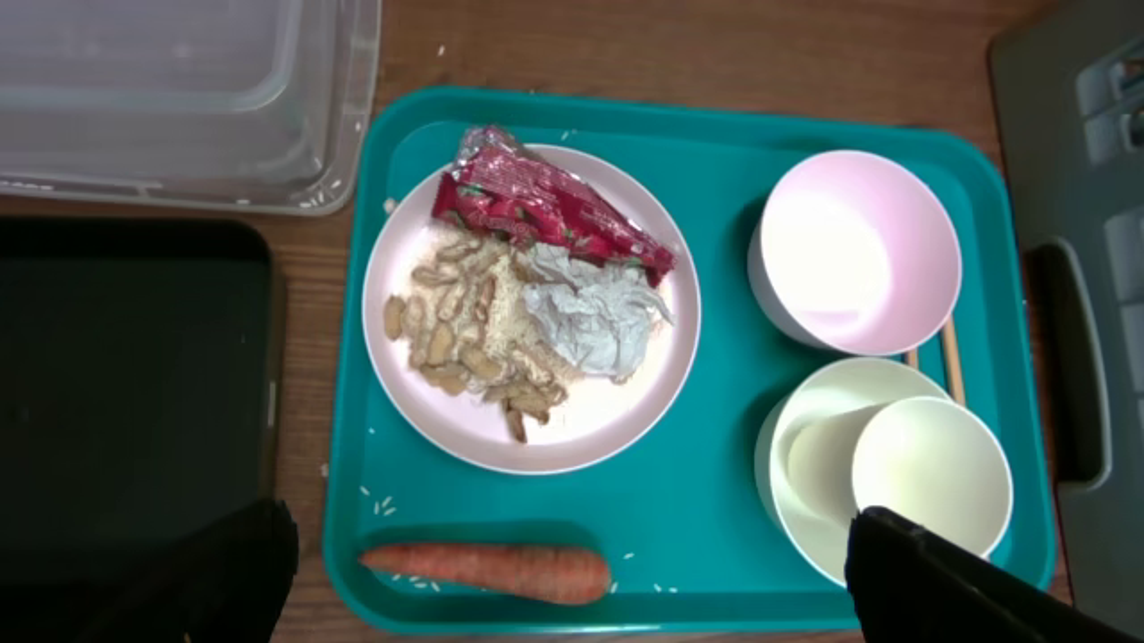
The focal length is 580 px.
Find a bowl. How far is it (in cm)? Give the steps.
Location: (855, 250)
Edges: (838, 349), (877, 156)
Span in the image = sqrt((877 - 838)^2 + (349 - 156)^2) = 197 px
Real span: about 11.4 cm
Depth = focal length * real span / span in the image = 580 * 11.4 / 197 = 33.6 cm
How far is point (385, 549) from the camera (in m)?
0.297
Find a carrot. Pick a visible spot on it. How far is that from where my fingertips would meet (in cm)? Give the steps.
Where the fingertips would meet: at (569, 528), depth: about 9.5 cm
Carrot: at (558, 574), depth: about 29.1 cm
Ahead = object depth - fingertip depth = 29.1 - 9.5 = 19.6 cm
Right of the fingertips: about -0.7 cm
Down from the fingertips: about 9.3 cm
Distance = sqrt(ahead^2 + right^2 + down^2) = sqrt(19.6^2 + (-0.7)^2 + 9.3^2) = 21.7 cm
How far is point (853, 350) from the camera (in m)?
0.310
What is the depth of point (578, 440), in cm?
32.3
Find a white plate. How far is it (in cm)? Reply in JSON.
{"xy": [605, 417], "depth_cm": 32.8}
